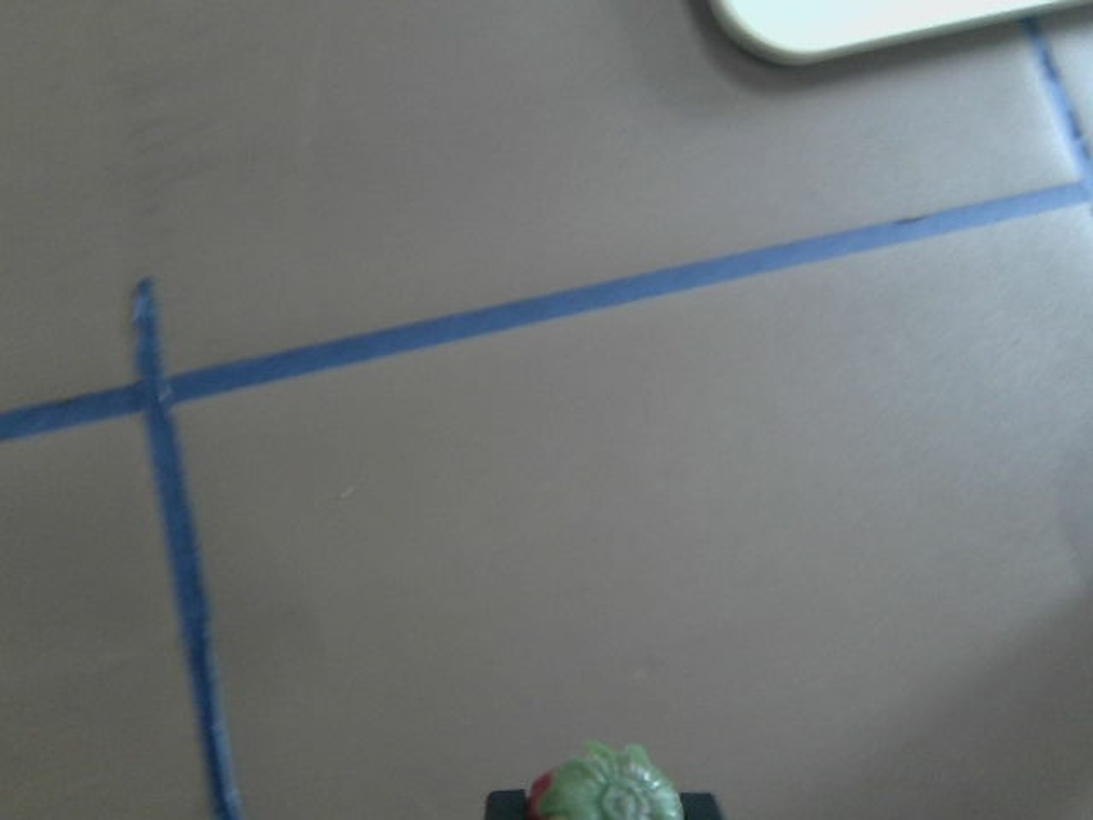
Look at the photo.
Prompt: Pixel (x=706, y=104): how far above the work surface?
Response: 0.0 centimeters

